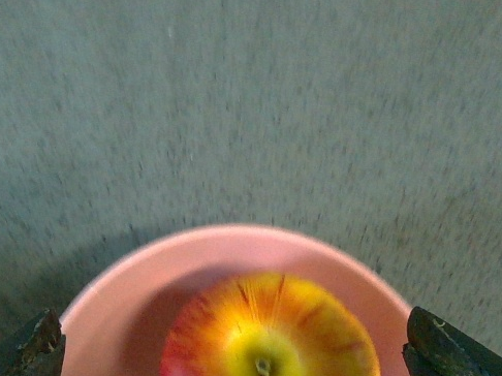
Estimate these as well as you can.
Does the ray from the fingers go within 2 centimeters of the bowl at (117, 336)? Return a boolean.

false

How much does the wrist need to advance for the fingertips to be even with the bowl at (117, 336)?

approximately 1.1 inches

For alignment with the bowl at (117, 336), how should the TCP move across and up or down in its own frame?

1.4 inches to the left, then 1.4 inches down

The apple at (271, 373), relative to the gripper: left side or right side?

right

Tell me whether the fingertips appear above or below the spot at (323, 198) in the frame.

below

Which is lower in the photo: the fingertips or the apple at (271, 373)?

the apple at (271, 373)

